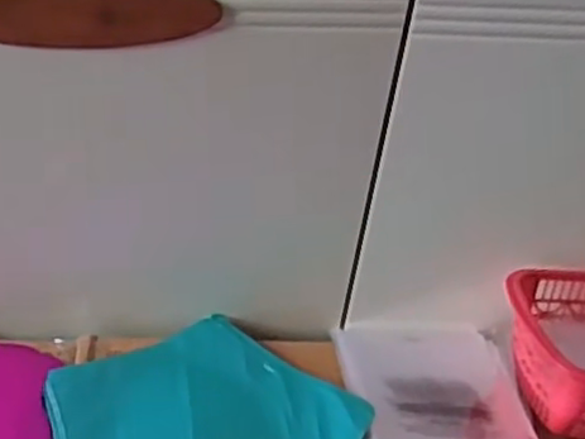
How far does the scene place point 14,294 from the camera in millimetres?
693

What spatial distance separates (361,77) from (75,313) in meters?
0.33

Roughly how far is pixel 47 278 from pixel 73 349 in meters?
0.07

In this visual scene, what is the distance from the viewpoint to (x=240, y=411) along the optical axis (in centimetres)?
62.9

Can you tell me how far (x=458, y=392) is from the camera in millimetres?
693

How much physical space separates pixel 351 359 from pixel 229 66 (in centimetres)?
28.1

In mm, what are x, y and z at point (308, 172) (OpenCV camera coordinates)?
(12, -41, 749)

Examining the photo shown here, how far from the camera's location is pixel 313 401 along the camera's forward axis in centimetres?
64.3

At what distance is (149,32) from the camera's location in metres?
0.58

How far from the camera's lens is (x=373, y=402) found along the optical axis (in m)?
0.65

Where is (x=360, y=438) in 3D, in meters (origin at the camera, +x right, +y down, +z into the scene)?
(0.049, 0.161, 0.612)

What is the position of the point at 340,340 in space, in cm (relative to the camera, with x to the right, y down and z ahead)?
(4.1, 10.8, 74.1)

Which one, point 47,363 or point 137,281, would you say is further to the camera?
point 137,281

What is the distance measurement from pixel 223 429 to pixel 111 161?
0.885 ft

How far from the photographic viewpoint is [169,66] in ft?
2.43

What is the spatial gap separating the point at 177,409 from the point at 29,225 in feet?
0.71

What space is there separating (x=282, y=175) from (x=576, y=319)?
279mm

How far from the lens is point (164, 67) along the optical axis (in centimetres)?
74.1

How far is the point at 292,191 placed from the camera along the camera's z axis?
75.2 centimetres
